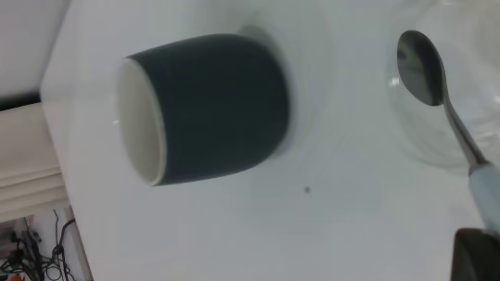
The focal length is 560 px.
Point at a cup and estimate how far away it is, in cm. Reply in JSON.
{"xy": [202, 101], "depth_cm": 32.3}
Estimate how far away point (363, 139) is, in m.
0.311
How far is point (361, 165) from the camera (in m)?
0.316
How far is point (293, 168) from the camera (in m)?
0.373
